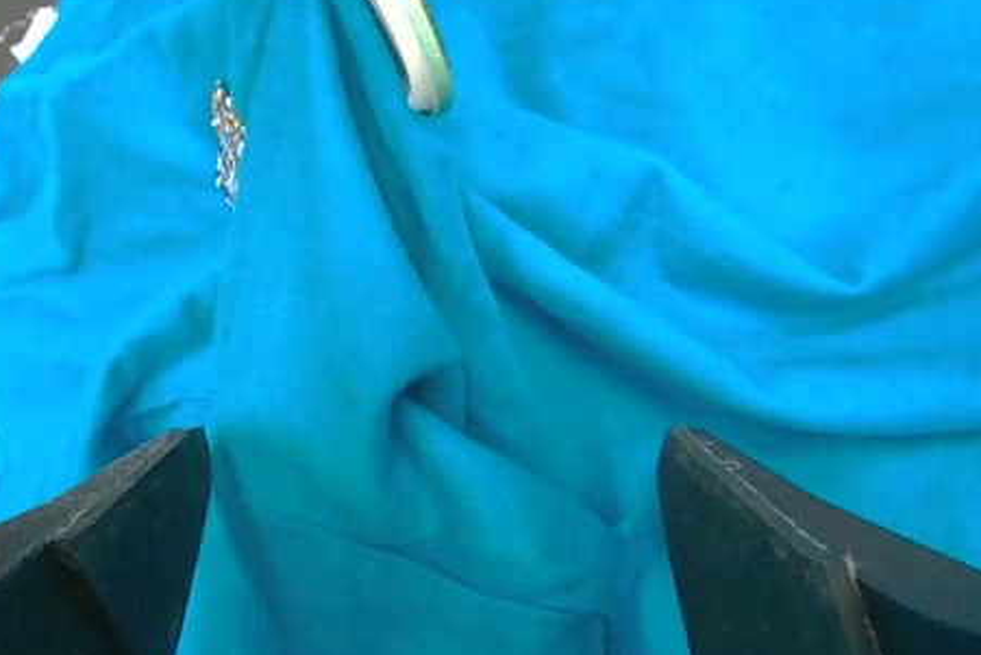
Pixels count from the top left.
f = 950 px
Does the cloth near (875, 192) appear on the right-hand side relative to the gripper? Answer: yes
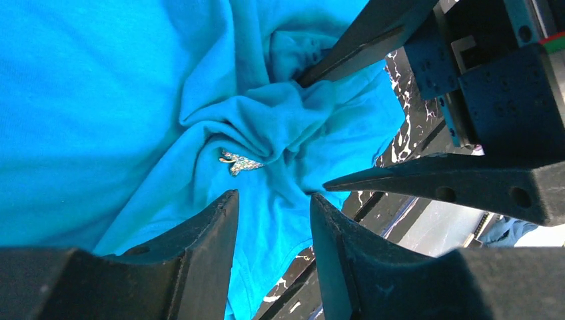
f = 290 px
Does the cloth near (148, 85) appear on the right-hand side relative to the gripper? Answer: no
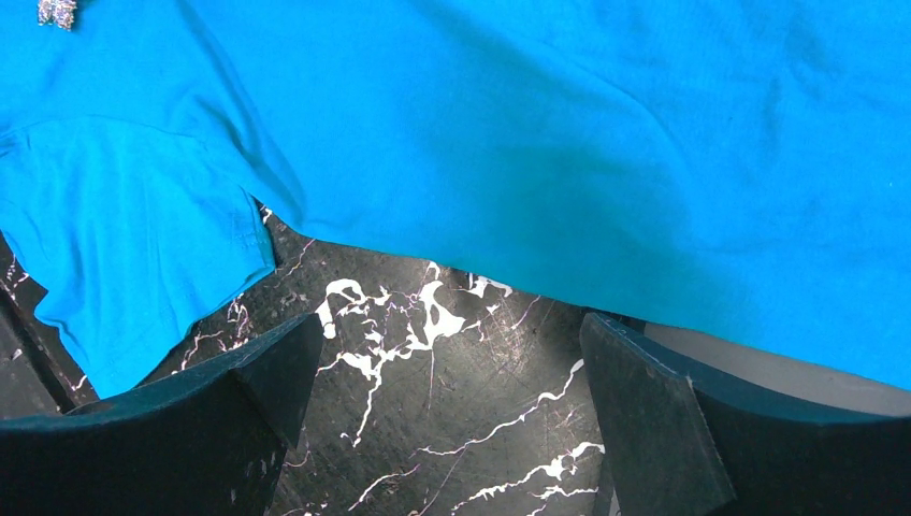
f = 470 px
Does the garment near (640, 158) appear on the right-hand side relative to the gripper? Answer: yes
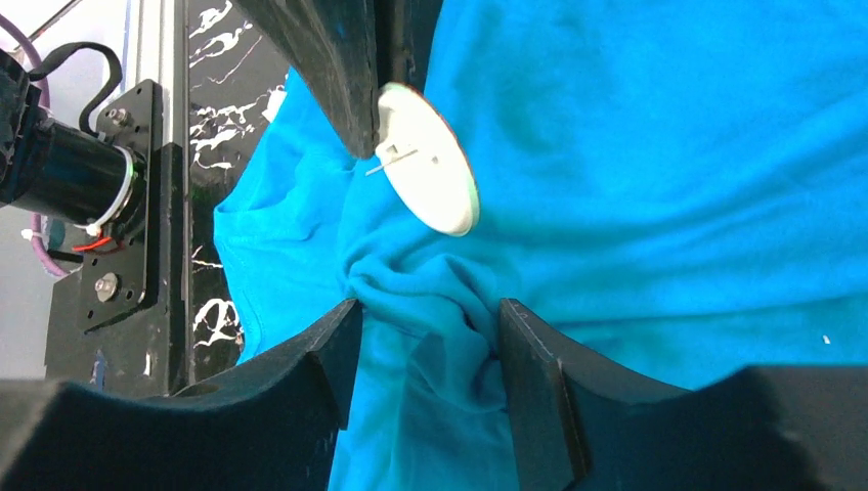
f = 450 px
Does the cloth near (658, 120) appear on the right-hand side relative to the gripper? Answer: yes
